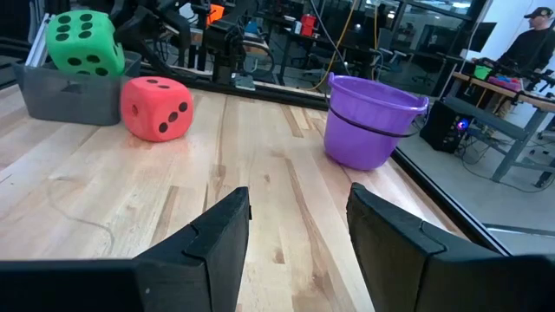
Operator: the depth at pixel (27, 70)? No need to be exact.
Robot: 15in
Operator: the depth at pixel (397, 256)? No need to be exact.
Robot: 3in
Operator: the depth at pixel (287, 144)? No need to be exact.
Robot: 21in
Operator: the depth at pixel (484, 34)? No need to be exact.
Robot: 132in
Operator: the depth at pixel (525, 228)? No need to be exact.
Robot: 83in
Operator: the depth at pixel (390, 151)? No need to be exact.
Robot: 19in
